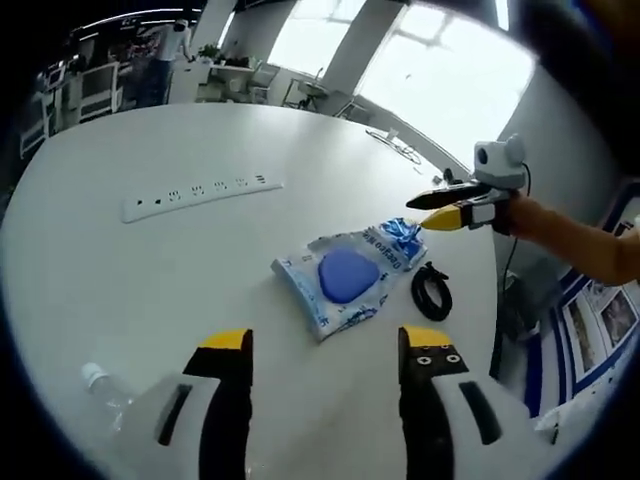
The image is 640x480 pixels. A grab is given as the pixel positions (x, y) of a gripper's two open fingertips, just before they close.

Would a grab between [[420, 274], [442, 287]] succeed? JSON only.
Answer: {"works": false, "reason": "too_narrow"}

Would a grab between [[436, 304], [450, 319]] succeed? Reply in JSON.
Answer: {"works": true}

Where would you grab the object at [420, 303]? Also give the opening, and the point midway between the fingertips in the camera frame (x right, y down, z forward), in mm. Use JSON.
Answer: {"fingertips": [[432, 291], [453, 303]], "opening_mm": 65, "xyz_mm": [233, 120, 359]}

